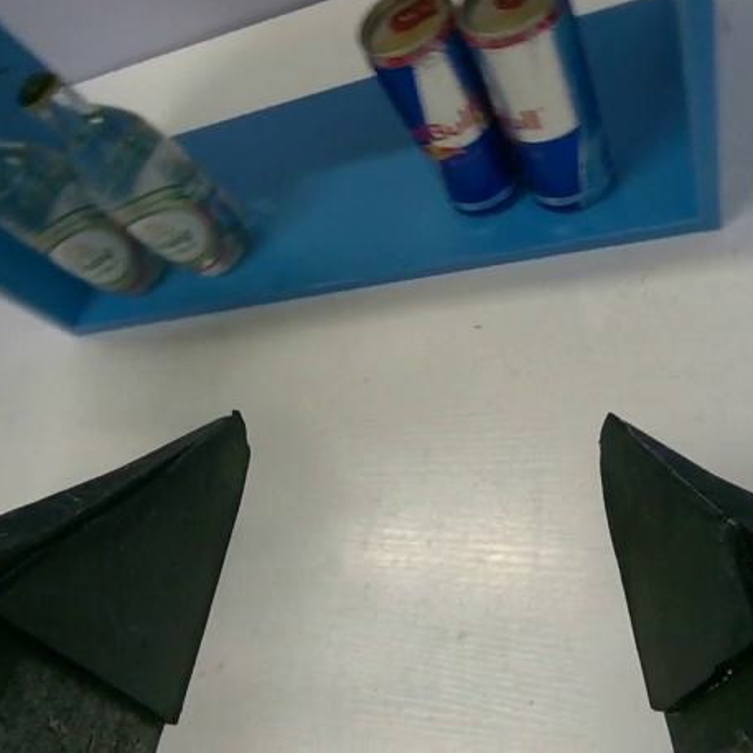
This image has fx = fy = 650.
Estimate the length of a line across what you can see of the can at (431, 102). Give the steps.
Physical size ≈ 4.6 cm
Edges: (400, 115), (481, 84)
Size in the image = √((481 - 400)² + (115 - 84)²) = 87 px
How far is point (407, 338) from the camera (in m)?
0.412
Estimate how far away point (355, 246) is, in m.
0.451
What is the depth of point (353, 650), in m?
0.340
